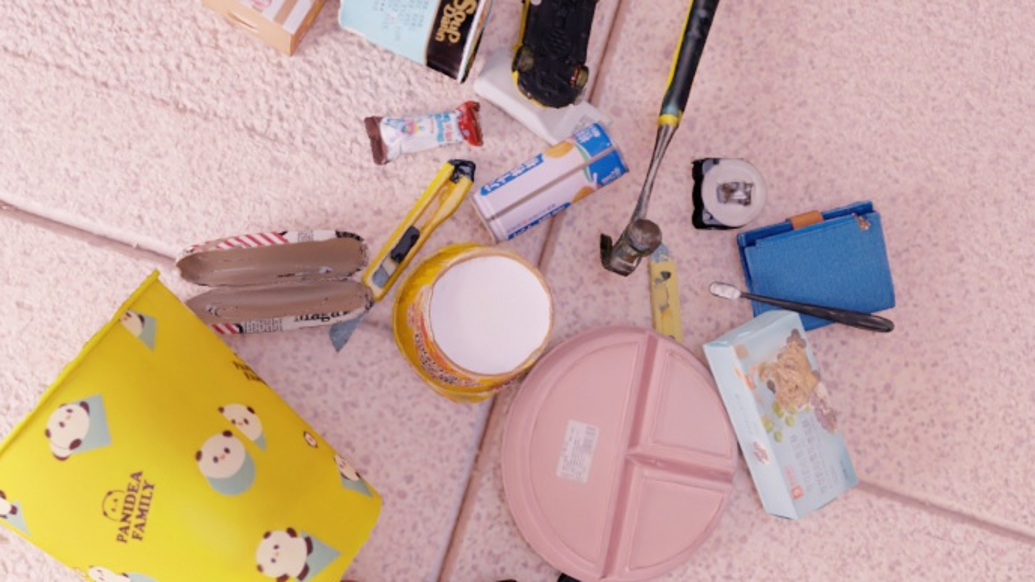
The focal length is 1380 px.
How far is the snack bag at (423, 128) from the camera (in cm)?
121.6
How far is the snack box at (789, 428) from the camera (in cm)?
121.8
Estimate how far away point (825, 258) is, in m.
1.240
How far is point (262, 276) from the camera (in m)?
1.125
